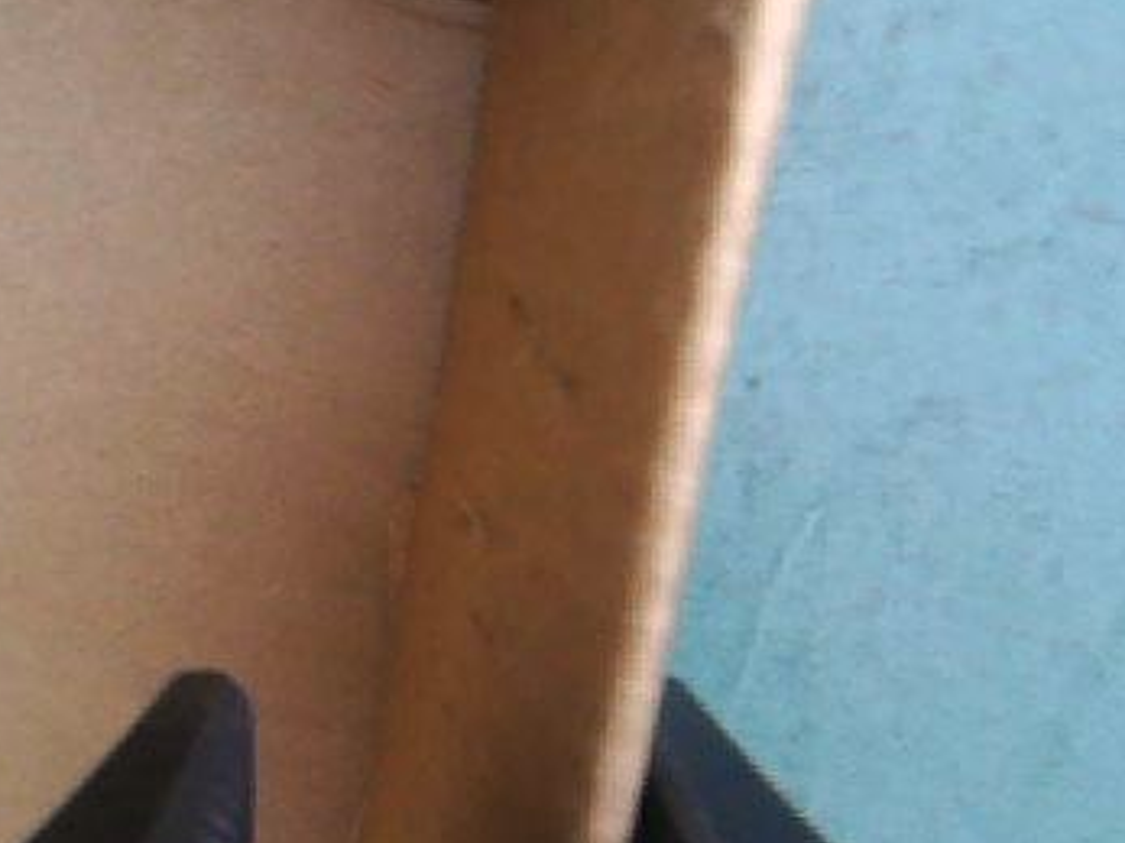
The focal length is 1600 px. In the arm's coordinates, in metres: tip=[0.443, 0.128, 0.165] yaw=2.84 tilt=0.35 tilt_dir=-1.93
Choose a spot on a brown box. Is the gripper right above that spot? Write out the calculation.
Brown box: pixel (85, 137)
Going straight down, the gripper lands at: (408, 642)
Gap right in the image ≈ -0.037 m
Gap up in the image ≈ 0.058 m
Image right, in the arm's axes = (cos(yaw), sin(yaw)) = (cos(2.84), sin(2.84)) = (-0.955, 0.297)
Image up, in the arm's axes = (-sin(yaw), cos(yaw)) = (-0.297, -0.955)
Move = gap right · image right + gap up · image up = -0.037 · (-0.955, 0.297) + 0.058 · (-0.297, -0.955) = (0.018, -0.066) m
Goal = tip + move = (0.443, 0.128) + (0.018, -0.066) = (0.461, 0.062) m
Distance to move = √(0.018² + (-0.066)²) = 0.068 m
Lined up (within 0.02 m)? 0.068 ≥ 0.02, so no
